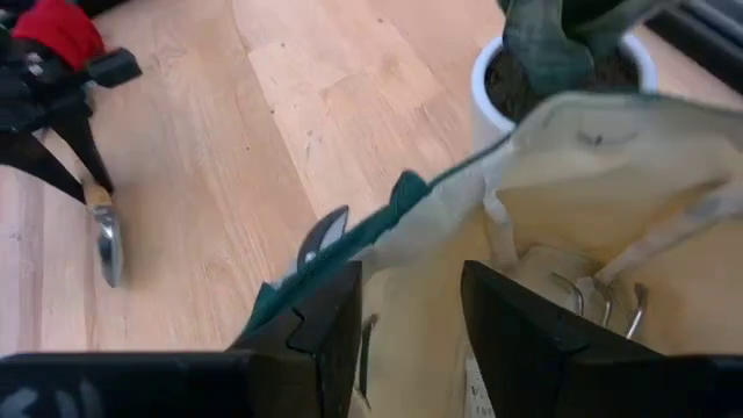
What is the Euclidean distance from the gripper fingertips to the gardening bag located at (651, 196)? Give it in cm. 9.8 centimetres
